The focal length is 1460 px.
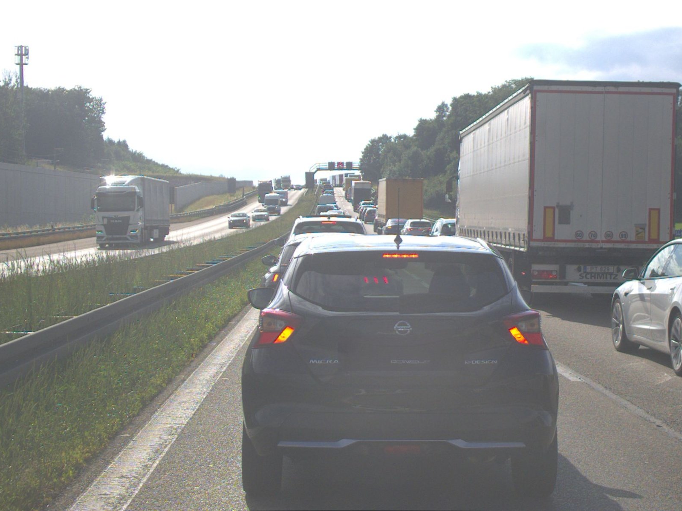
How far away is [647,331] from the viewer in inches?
669

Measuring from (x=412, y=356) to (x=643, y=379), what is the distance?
774 cm

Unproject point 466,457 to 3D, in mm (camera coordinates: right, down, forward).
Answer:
(630, 1012, 7332)

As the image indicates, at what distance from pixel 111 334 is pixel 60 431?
462 cm

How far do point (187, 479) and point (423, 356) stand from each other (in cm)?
208

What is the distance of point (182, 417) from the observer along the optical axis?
11571 mm

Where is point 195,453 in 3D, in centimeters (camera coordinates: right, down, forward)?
(-98, 133, 986)

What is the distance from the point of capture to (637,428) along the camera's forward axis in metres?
11.1

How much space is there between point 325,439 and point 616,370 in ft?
28.9

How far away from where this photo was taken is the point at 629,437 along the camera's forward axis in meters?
10.7

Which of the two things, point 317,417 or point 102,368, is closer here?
point 317,417

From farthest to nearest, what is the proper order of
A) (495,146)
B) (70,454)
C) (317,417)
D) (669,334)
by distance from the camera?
(495,146), (669,334), (70,454), (317,417)

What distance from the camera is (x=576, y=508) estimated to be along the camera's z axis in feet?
25.7

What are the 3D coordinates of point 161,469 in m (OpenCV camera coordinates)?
(-1.12, 1.33, 9.14)

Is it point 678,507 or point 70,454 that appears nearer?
point 678,507

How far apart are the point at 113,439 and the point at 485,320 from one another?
12.9 ft

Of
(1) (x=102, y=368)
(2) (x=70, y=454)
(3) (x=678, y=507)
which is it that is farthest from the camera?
(1) (x=102, y=368)

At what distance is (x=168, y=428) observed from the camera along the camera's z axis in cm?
1095

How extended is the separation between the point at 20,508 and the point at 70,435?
2.10m

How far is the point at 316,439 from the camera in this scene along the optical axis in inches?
290

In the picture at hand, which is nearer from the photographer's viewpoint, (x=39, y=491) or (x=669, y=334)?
(x=39, y=491)

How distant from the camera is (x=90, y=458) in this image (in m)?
9.30

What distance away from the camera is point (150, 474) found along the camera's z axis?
29.4ft
